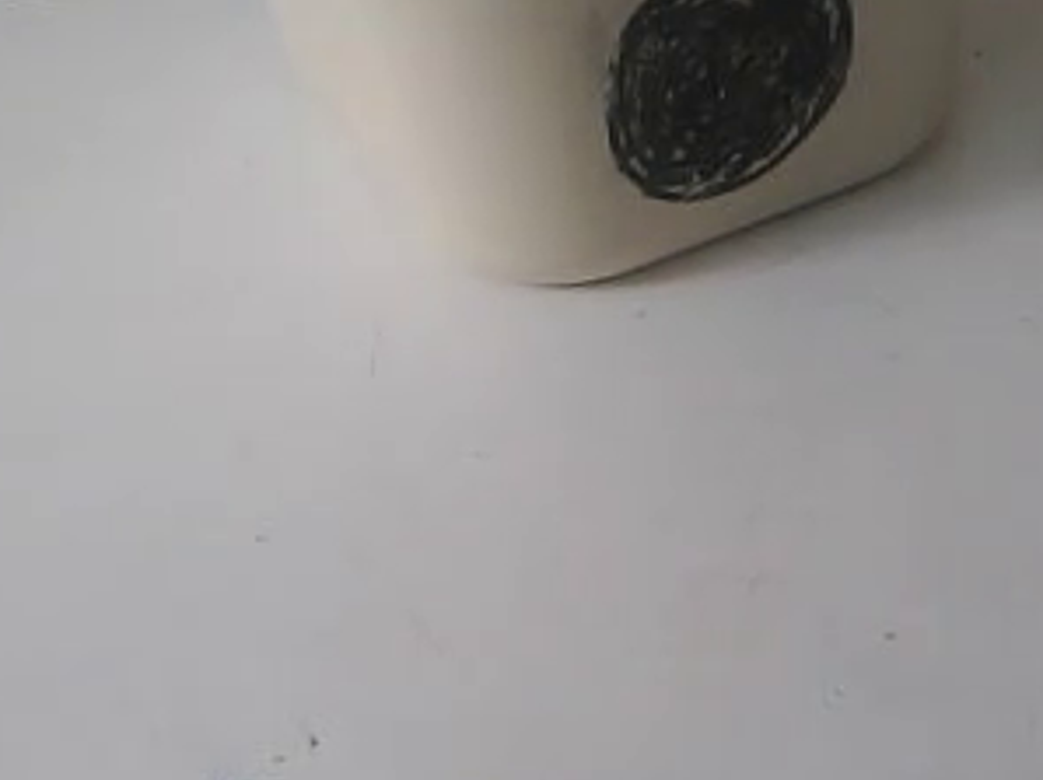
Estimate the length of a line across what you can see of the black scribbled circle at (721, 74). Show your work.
Actual size ≈ 6.9 cm
Edge pixels: (609, 137), (848, 5)
Apparent size = √((848 − 609)² + (137 − 5)²) = 273 px
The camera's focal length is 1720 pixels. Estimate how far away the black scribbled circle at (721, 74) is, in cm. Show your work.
Distance = focal length × actual size ÷ apparent size = 1720 × 6.9 ÷ 273 = 43.5 cm
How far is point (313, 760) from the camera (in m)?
0.348
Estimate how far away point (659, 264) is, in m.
0.473
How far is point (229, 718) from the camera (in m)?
0.362
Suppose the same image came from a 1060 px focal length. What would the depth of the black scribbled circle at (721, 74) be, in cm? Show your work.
Distance = focal length × actual size ÷ apparent size = 1060 × 6.9 ÷ 273 = 26.8 cm
